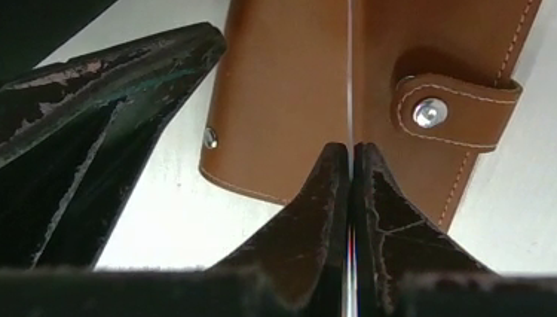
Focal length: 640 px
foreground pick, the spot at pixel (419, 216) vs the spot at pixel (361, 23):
the spot at pixel (419, 216)
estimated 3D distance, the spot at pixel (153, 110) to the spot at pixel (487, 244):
12.2 cm
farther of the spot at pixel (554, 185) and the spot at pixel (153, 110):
the spot at pixel (554, 185)
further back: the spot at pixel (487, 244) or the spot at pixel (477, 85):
the spot at pixel (487, 244)
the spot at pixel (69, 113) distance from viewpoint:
13.2 cm
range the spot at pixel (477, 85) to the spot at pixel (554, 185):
5.3 cm
